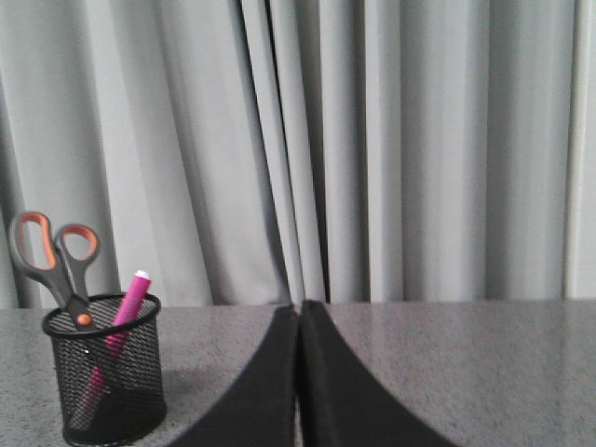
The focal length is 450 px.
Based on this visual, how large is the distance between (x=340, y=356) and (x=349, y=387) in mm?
11

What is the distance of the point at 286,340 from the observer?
92mm

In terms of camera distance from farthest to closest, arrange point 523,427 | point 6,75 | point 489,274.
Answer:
1. point 489,274
2. point 6,75
3. point 523,427

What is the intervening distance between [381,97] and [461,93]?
0.10 m

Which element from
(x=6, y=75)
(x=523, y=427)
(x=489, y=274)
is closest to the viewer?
(x=523, y=427)

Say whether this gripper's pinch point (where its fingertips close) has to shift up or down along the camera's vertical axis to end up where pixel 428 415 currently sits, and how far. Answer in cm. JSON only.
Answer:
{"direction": "down", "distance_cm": 13.4}

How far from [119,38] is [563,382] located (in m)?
0.62

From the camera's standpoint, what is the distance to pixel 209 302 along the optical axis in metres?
0.68

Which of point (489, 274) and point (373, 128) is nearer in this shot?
point (373, 128)

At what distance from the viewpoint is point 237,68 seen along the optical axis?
624mm

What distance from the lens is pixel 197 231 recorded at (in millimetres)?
664

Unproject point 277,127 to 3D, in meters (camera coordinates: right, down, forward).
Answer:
(-0.033, -0.119, 0.623)

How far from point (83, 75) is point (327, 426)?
2.258 ft

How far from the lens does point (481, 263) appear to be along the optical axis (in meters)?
0.66

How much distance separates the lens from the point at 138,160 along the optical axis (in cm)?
61.3

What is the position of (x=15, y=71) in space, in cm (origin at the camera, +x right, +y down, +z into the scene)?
(-37.4, -18.6, 60.0)

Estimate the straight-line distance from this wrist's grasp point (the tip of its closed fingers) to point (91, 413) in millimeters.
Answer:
330

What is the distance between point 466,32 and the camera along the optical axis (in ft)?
1.94

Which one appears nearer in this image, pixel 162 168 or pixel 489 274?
pixel 162 168

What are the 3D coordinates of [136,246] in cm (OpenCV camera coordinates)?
(-23.6, 4.6, 65.3)

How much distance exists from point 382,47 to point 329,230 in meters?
0.26

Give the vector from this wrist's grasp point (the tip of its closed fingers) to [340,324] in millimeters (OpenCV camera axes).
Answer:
(48, 106, 452)

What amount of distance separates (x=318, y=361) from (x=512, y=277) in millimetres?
656

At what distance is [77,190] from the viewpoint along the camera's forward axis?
2.169ft

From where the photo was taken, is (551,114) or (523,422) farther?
(551,114)

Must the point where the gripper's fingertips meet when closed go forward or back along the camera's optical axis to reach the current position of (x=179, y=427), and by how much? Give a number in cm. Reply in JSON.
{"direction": "forward", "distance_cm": 26.3}

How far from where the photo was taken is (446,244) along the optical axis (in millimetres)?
650
